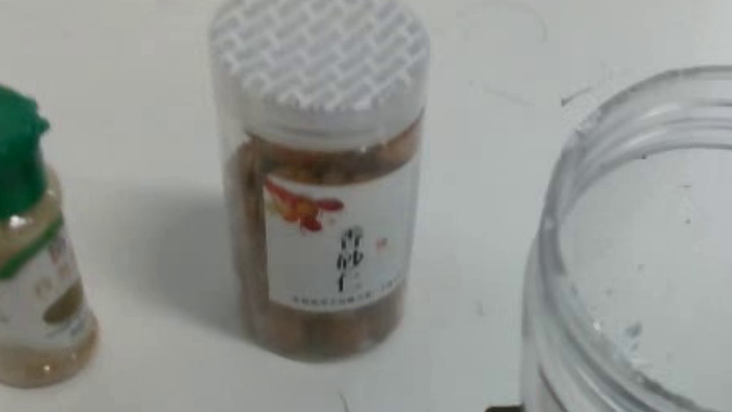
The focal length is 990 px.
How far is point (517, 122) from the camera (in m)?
0.466
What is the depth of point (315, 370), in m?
0.361
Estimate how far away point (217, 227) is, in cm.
39.7
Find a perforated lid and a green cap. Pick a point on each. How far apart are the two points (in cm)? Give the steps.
Perforated lid: pixel (320, 59), depth ≈ 28.8 cm
Green cap: pixel (13, 169), depth ≈ 27.7 cm
Offset in the image plane ≈ 8.9 cm
Depth offset = 28.8 - 27.7 = 1.1 cm
Distance = √(offset in the image plane² + depth offset²) = √(8.9² + 1.1²) = 9.0 cm
